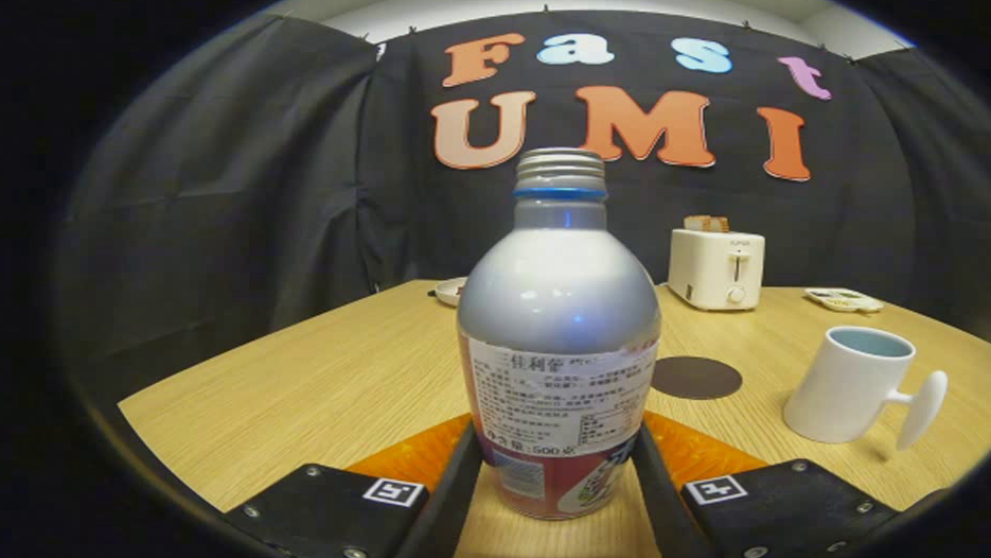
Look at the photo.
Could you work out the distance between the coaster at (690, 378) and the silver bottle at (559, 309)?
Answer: about 11.2 inches
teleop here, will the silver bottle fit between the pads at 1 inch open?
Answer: no
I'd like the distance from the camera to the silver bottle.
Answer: about 3.6 inches
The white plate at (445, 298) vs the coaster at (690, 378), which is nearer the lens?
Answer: the coaster
